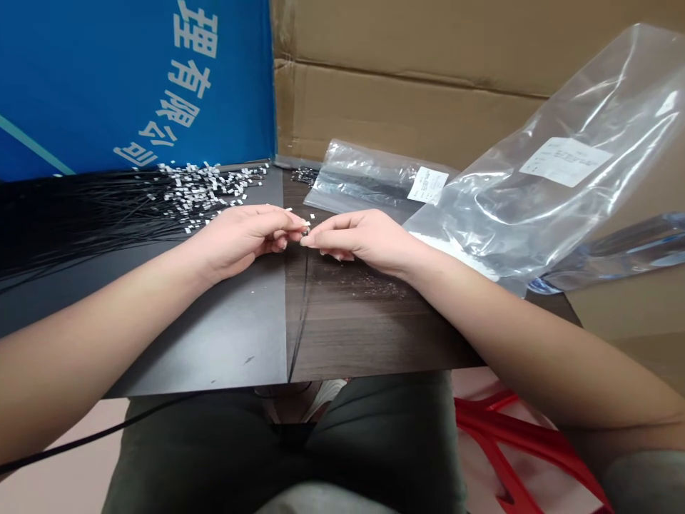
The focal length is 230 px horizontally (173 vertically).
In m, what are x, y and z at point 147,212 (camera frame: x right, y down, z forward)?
(-0.277, -0.083, 0.291)

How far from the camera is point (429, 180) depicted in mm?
388

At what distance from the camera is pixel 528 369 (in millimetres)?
227

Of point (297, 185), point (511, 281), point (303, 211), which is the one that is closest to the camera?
point (511, 281)

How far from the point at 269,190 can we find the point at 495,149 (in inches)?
13.59

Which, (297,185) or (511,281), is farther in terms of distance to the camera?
(297,185)

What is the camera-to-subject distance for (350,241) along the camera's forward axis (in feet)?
0.736

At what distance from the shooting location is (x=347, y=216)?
25.2 centimetres

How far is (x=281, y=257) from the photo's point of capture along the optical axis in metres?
0.299

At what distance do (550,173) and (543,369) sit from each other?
0.279m

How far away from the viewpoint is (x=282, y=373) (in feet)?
0.711

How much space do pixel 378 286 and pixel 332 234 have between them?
12.4 cm

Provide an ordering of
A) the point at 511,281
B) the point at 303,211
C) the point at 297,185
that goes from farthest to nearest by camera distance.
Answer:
the point at 297,185 → the point at 303,211 → the point at 511,281

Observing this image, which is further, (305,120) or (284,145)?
(284,145)

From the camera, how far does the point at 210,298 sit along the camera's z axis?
9.78 inches

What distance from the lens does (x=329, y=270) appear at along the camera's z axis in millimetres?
302

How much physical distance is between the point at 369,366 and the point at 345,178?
0.352 meters

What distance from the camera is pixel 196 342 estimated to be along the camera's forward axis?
218 millimetres

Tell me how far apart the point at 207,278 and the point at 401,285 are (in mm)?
234

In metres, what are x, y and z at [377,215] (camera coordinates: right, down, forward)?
(0.035, -0.056, 0.242)

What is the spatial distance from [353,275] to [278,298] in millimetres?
105

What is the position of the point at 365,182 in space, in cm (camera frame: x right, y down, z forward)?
(3.5, -16.1, 38.2)

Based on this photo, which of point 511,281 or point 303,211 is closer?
point 511,281
